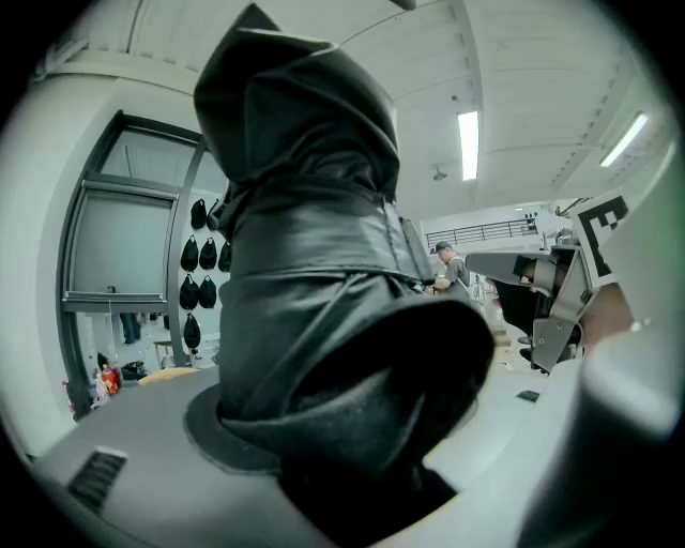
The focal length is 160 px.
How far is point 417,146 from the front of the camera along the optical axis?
1.629 meters

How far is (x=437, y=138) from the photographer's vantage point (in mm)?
1448

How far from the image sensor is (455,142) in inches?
56.68

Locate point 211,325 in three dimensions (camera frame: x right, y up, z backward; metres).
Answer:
(-1.066, -0.429, -1.096)

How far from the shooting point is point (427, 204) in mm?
3111

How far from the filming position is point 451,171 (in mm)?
1978

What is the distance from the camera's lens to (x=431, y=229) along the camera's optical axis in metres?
7.066

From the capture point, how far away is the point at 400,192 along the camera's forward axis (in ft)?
8.990

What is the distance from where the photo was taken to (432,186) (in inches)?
96.91

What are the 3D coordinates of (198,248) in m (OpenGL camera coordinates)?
(-1.142, 0.206, -1.049)

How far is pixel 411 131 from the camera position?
141.1cm
